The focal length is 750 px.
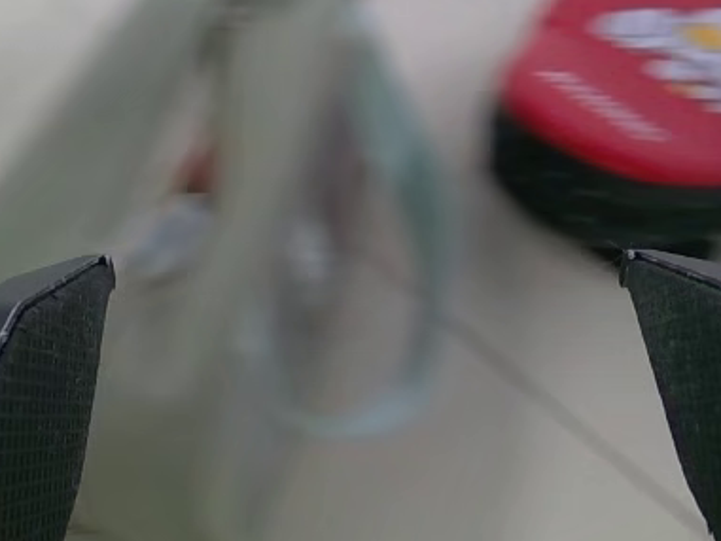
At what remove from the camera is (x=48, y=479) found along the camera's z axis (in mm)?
74

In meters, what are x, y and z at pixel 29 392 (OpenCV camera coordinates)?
(-0.032, 0.012, 0.071)

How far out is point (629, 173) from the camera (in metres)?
0.360

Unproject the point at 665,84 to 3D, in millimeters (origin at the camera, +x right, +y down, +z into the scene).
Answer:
(151, -93, 381)

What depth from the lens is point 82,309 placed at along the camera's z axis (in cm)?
8.8

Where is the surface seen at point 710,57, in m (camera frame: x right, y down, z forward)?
(0.180, -0.111, 0.396)

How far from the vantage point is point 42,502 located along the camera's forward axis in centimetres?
7.3

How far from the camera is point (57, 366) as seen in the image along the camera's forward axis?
0.258ft

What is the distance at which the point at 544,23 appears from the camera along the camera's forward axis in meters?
0.420

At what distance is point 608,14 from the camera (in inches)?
16.60

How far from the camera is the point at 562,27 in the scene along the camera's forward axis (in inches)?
16.29

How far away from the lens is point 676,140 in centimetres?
35.3
